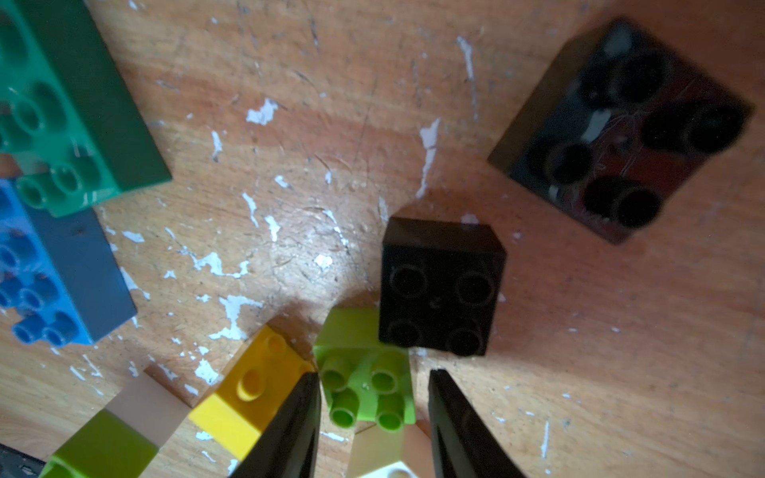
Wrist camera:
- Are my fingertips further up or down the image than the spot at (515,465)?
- In the image, the fingertips appear further up.
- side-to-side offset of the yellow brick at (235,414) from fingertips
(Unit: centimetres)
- Around 4.7 cm to the left.
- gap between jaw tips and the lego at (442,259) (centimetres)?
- About 5.3 cm straight-line.
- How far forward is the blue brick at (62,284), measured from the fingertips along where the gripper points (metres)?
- Something like 0.019 m.
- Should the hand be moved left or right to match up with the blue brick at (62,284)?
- Confirmed: left.
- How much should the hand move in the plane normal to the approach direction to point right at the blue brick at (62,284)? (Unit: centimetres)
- You'd move 11.9 cm to the left and 2.6 cm up.
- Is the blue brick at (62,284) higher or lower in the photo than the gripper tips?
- In the photo, the blue brick at (62,284) appears higher than the gripper tips.
